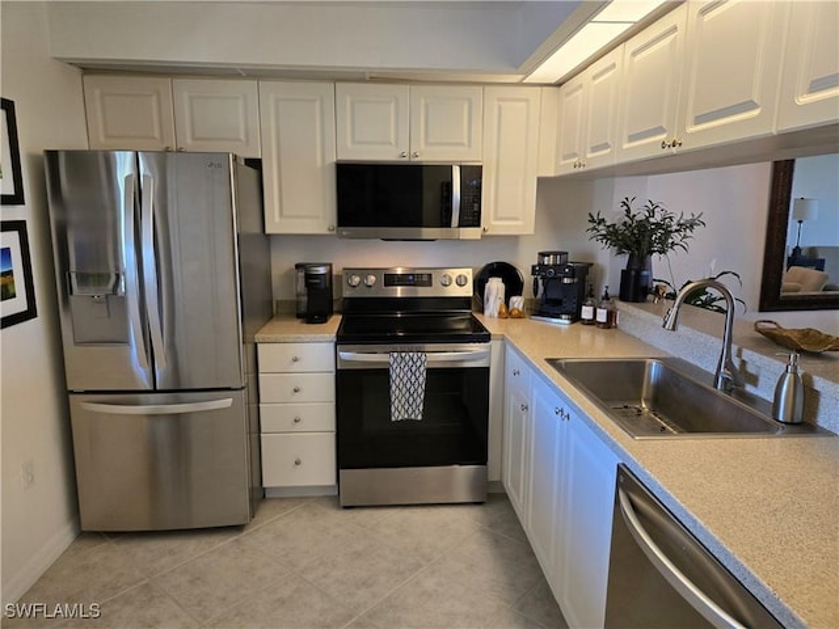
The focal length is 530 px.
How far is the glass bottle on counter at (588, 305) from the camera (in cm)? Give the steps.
Edge pixels: (591, 283), (585, 324)
Physical span ≈ 22.3 cm
Apparent span = √((591 - 585)² + (324 - 283)²) = 41 px
Distance = focal length · physical span / apparent span = 530 · 22.3 / 41 = 288.3 cm
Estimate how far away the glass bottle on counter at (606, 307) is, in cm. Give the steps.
Edge pixels: (608, 285), (605, 328)
Physical span ≈ 22.2 cm
Apparent span = √((608 - 605)² + (328 - 285)²) = 43 px
Distance = focal length · physical span / apparent span = 530 · 22.2 / 43 = 273.6 cm
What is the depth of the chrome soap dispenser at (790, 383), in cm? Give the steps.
Edge pixels: (792, 351), (786, 424)
Physical span ≈ 20.3 cm
Apparent span = √((792 - 786)² + (424 - 351)²) = 73 px
Distance = focal length · physical span / apparent span = 530 · 20.3 / 73 = 147.4 cm
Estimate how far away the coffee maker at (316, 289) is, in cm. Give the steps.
Edge pixels: (313, 262), (314, 323)
Physical span ≈ 33.1 cm
Apparent span = √((314 - 313)² + (323 - 262)²) = 61 px
Distance = focal length · physical span / apparent span = 530 · 33.1 / 61 = 287.6 cm
